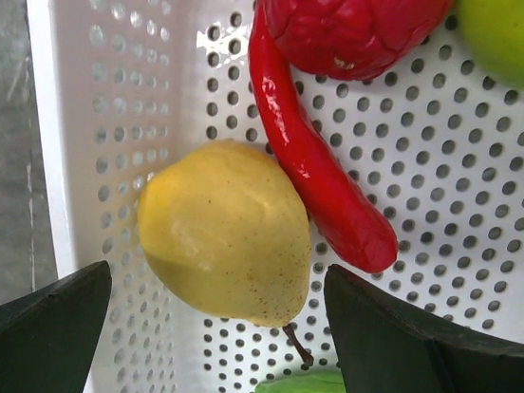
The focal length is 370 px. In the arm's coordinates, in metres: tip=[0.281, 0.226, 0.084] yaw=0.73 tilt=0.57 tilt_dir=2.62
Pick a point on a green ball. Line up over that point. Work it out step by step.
Green ball: at (495, 28)
Where the gripper would land: (214, 272)
Gap right in the picture ~ 0.092 m
Gap up in the picture ~ 0.088 m
Picture right, in the arm's axes = (cos(yaw), sin(yaw)) = (cos(0.73), sin(0.73)) = (0.745, 0.667)
Picture up, in the arm's axes = (-sin(yaw), cos(yaw)) = (-0.667, 0.745)
Move = gap right * picture right + gap up * picture up = 0.092 * (0.745, 0.667) + 0.088 * (-0.667, 0.745) = (0.010, 0.127) m
New position = tip + move = (0.281, 0.226) + (0.010, 0.127) = (0.291, 0.353) m
Distance to move = sqrt(0.010**2 + 0.127**2) = 0.127 m
Lined up already (within 0.02 m)? 0.127 >= 0.02, so no
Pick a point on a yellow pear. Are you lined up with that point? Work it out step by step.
Yellow pear: at (225, 233)
Where the gripper would land: (214, 272)
Gap right in the picture ~ 0.005 m
Gap up in the picture ~ 0.018 m
Picture right, in the arm's axes = (cos(yaw), sin(yaw)) = (cos(0.73), sin(0.73)) = (0.745, 0.667)
Picture up, in the arm's axes = (-sin(yaw), cos(yaw)) = (-0.667, 0.745)
Move = gap right * picture right + gap up * picture up = 0.005 * (0.745, 0.667) + 0.018 * (-0.667, 0.745) = (-0.008, 0.017) m
New position = tip + move = (0.281, 0.226) + (-0.008, 0.017) = (0.273, 0.243) m
Distance to move = sqrt((-0.008)**2 + 0.017**2) = 0.019 m
Lined up (within 0.02 m)? 0.019 < 0.02, so yes
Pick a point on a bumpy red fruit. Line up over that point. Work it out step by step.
Bumpy red fruit: at (344, 28)
Where the gripper would land: (214, 272)
Gap right in the picture ~ 0.042 m
Gap up in the picture ~ 0.086 m
Picture right, in the arm's axes = (cos(yaw), sin(yaw)) = (cos(0.73), sin(0.73)) = (0.745, 0.667)
Picture up, in the arm's axes = (-sin(yaw), cos(yaw)) = (-0.667, 0.745)
Move = gap right * picture right + gap up * picture up = 0.042 * (0.745, 0.667) + 0.086 * (-0.667, 0.745) = (-0.026, 0.092) m
New position = tip + move = (0.281, 0.226) + (-0.026, 0.092) = (0.255, 0.318) m
Distance to move = sqrt((-0.026)**2 + 0.092**2) = 0.096 m
Lined up already (within 0.02 m)? 0.096 >= 0.02, so no
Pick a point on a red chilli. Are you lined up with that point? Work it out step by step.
Red chilli: at (320, 180)
Where the gripper would land: (214, 272)
Gap right in the picture ~ 0.039 m
Gap up in the picture ~ 0.031 m
Picture right, in the arm's axes = (cos(yaw), sin(yaw)) = (cos(0.73), sin(0.73)) = (0.745, 0.667)
Picture up, in the arm's axes = (-sin(yaw), cos(yaw)) = (-0.667, 0.745)
Move = gap right * picture right + gap up * picture up = 0.039 * (0.745, 0.667) + 0.031 * (-0.667, 0.745) = (0.008, 0.049) m
New position = tip + move = (0.281, 0.226) + (0.008, 0.049) = (0.289, 0.275) m
Distance to move = sqrt(0.008**2 + 0.049**2) = 0.050 m
Lined up (within 0.02 m)? 0.050 >= 0.02, so no
